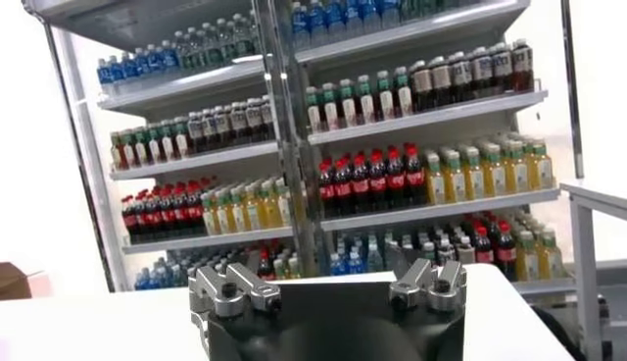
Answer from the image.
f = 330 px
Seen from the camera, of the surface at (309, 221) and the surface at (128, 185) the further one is the surface at (128, 185).
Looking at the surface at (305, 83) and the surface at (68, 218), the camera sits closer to the surface at (305, 83).
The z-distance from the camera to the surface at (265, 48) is 120 cm.
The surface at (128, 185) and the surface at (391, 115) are 182 cm apart.
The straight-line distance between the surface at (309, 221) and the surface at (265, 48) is 67 cm.
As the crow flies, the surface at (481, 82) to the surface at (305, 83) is 68 cm.
